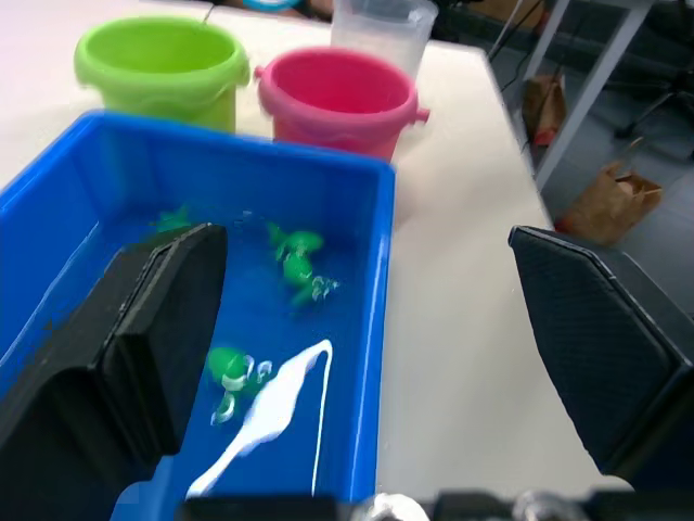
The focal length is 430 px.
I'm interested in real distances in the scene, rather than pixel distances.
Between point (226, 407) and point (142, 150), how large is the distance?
0.540 ft

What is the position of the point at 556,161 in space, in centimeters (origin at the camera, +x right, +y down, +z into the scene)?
(68.3, -32.5, 135.8)

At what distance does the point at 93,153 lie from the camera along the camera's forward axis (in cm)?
24.6

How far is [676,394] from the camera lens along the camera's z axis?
0.056 meters

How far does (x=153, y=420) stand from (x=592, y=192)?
4.941ft

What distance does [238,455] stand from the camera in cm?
17.9

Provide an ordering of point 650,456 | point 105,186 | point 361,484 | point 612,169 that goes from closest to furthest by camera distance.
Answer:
point 650,456 → point 361,484 → point 105,186 → point 612,169

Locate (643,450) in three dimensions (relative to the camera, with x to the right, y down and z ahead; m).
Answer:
(0.045, 0.028, 0.063)

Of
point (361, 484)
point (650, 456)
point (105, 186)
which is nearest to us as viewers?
point (650, 456)

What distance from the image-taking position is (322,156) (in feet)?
0.814

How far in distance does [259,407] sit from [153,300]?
0.147 m

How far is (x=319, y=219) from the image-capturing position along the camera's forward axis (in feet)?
0.877

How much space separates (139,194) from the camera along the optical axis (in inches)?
10.91

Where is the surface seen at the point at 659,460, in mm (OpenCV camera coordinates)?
(46, 29, 61)

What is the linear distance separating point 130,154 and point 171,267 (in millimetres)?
229

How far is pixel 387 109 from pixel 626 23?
3.417ft

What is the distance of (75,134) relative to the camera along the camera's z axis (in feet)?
0.775

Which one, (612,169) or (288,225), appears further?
(612,169)

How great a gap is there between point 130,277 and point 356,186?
0.647 feet

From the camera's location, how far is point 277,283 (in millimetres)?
249

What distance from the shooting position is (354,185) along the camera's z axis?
252 mm

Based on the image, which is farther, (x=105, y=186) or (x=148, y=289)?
(x=105, y=186)

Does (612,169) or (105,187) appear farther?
(612,169)
